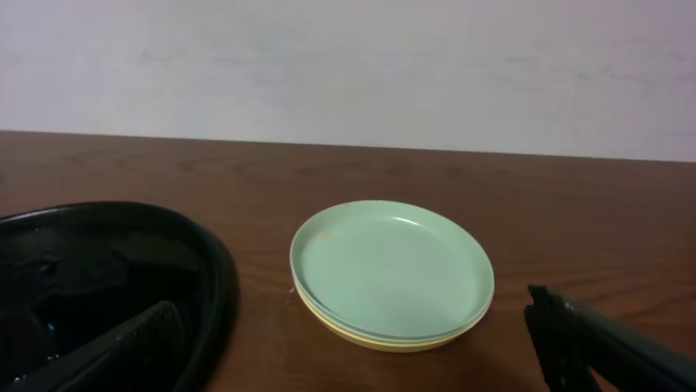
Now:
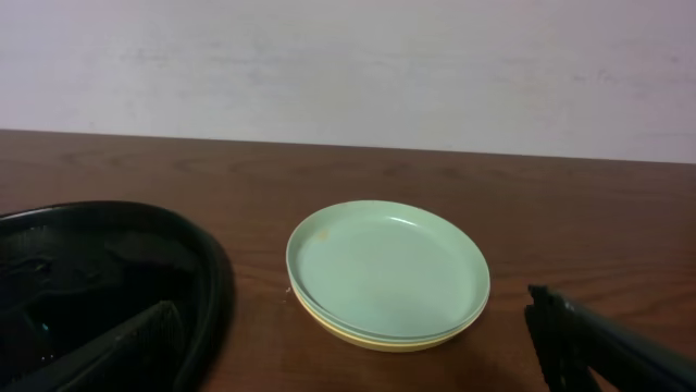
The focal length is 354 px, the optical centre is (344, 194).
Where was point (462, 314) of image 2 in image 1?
[466, 314]
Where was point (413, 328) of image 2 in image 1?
[417, 328]
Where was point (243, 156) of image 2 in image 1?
[246, 156]
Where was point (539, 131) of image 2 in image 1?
[543, 130]
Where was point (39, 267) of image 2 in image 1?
[45, 267]
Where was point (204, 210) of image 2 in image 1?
[208, 211]
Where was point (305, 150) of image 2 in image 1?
[307, 150]
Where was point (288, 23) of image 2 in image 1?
[291, 23]
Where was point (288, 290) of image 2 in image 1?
[292, 290]
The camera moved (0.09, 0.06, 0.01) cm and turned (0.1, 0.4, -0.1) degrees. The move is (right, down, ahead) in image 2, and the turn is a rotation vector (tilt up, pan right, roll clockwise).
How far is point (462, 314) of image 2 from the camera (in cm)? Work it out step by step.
Match in image 1: (466, 314)
Lens distortion: small
With the camera's turn undone = (466, 314) rotated by (-0.1, -0.4, 0.1) degrees = (463, 315)
Shift in x = 463 - 462 = 1 px, too small to triangulate
Estimated depth ≈ 30.1 cm
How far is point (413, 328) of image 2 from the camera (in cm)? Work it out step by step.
Match in image 1: (417, 328)
Lens distortion: small
With the camera's turn undone = (417, 328) rotated by (-0.1, -0.4, 0.1) degrees = (414, 329)
Shift in x = 414 - 413 = 1 px, too small to triangulate
Estimated depth ≈ 29.2 cm
